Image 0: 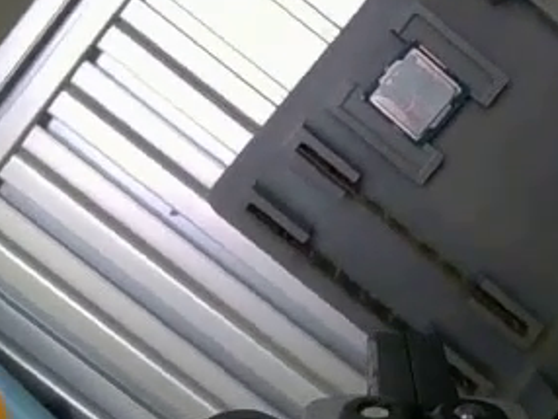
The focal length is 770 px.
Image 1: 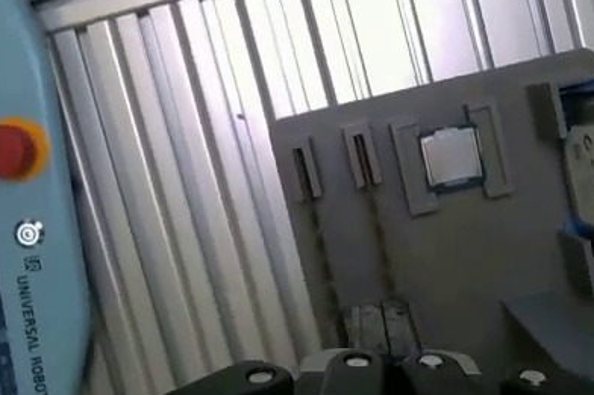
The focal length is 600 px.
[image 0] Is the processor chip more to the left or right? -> Right
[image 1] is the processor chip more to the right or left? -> Right
